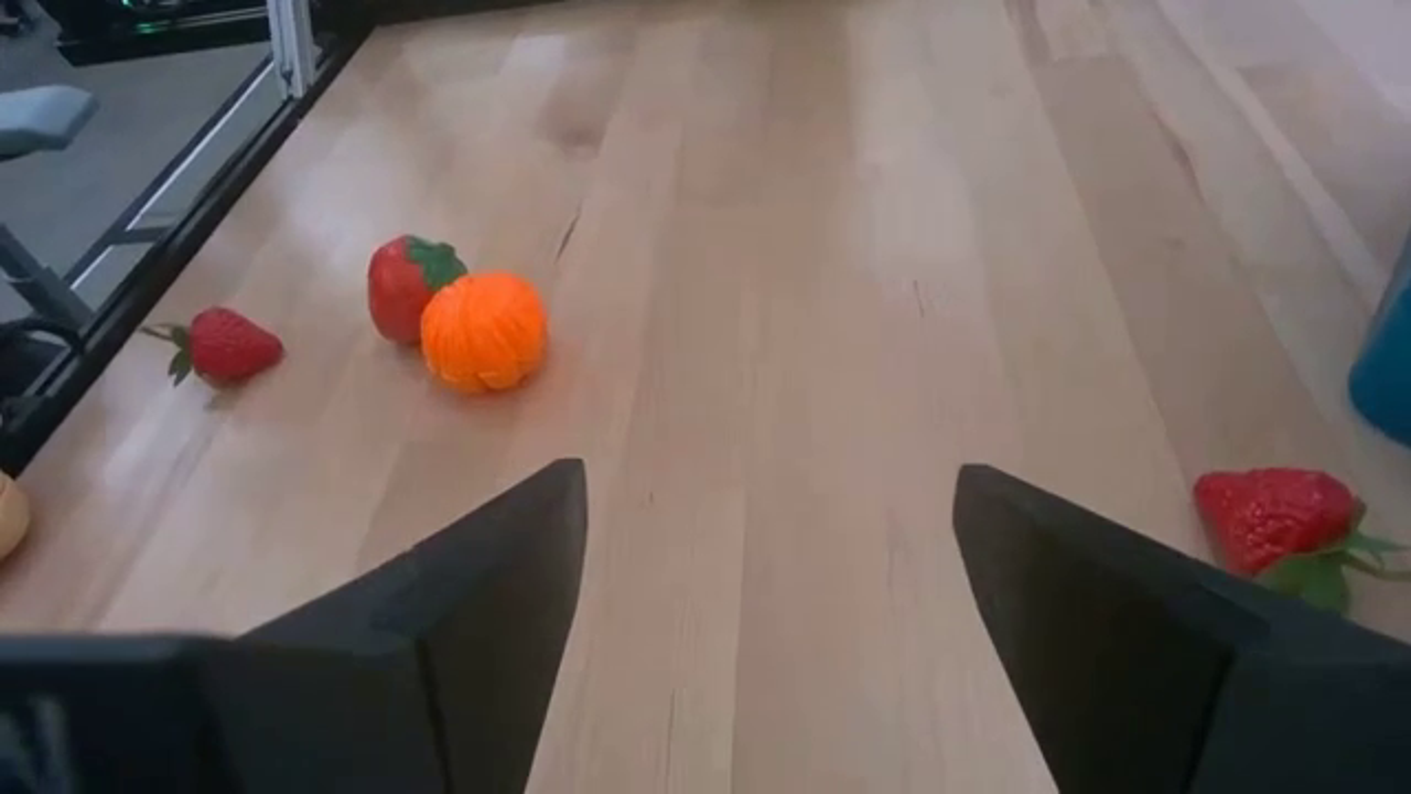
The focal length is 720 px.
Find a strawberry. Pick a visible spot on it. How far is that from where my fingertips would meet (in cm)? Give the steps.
Where the fingertips would meet: pixel (774, 516), depth ≈ 10.9 cm
Strawberry: pixel (228, 349), depth ≈ 32.4 cm
Forward = object depth - fingertip depth = 32.4 - 10.9 = 21.5 cm
Right of the fingertips ≈ -22.7 cm
Down from the fingertips ≈ -3.9 cm
Straight-line distance = sqrt(forward^2 + right^2 + down^2) = sqrt(21.5^2 + (-22.7)^2 + (-3.9)^2) = 31.5 cm
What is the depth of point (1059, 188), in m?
0.33
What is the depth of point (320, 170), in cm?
45.9
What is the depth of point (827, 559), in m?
0.23
